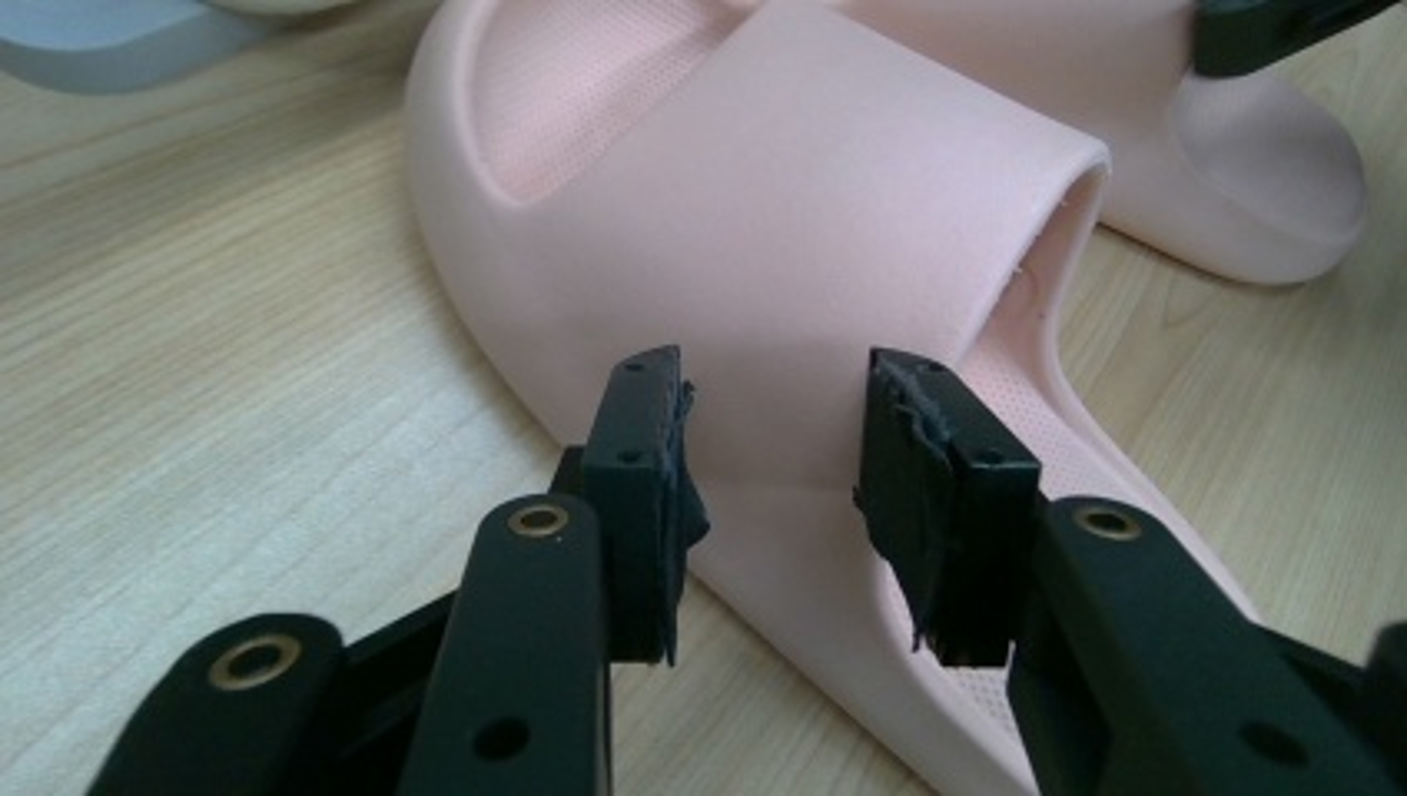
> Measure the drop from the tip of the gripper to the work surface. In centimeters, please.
The drop is 5.8 cm.
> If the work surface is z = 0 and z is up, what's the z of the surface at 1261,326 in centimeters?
It's 0.0 cm up.
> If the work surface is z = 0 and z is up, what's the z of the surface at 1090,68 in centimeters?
Its height is 3.8 cm.
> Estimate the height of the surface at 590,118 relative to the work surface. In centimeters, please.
It's 2.1 cm up.
